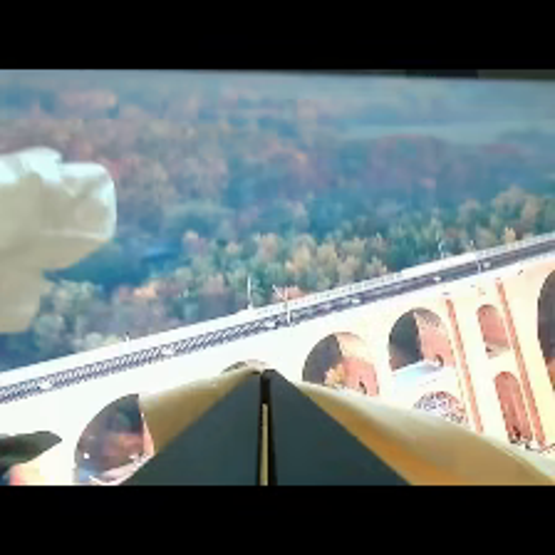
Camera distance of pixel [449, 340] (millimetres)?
around 655mm
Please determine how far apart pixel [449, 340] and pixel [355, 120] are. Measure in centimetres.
around 32.0cm
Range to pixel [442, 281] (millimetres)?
around 691mm
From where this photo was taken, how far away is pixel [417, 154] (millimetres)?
around 771mm
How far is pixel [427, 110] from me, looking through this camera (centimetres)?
around 81.0cm
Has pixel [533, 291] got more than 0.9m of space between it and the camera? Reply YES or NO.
NO
